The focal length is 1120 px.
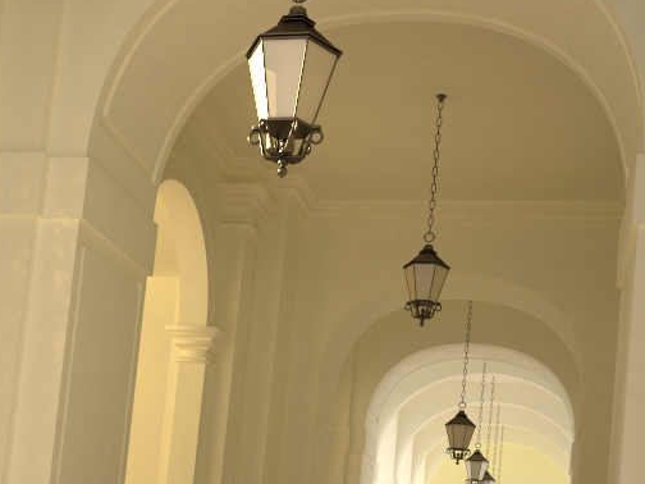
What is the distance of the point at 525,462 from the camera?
134 feet

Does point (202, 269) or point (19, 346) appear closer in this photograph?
point (19, 346)

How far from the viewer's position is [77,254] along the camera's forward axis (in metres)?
7.70

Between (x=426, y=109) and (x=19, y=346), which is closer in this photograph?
(x=19, y=346)

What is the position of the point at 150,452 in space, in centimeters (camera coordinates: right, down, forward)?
(-321, 389, 2064)

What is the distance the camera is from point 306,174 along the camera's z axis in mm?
15482

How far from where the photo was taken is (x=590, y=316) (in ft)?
50.5

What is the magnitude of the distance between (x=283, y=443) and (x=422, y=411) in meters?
13.8

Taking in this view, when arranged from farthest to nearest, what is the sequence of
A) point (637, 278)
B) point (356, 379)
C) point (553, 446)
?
point (553, 446) > point (356, 379) > point (637, 278)

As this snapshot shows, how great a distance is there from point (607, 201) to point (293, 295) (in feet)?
14.2

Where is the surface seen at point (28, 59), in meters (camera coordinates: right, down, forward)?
(-2.05, -1.26, 8.05)

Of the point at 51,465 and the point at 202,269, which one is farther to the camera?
the point at 202,269

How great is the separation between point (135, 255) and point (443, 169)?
700cm

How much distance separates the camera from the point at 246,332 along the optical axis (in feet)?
48.9

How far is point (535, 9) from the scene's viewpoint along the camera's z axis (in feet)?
27.9

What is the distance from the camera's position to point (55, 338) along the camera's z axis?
24.6 feet

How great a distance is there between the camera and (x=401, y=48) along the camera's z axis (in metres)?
11.9

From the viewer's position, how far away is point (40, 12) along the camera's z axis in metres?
8.15

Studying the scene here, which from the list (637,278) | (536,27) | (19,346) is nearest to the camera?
(637,278)

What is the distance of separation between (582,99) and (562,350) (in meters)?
7.97

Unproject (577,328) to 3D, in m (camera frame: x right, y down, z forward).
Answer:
(3.39, 1.17, 15.39)

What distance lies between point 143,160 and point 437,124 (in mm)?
4676

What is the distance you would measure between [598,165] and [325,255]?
3.94m
